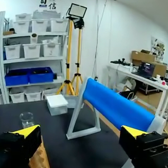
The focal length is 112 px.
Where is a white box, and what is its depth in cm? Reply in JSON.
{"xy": [57, 104], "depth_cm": 60.9}
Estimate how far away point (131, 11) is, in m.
2.581
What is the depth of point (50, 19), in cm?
153.9
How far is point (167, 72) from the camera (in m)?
3.040
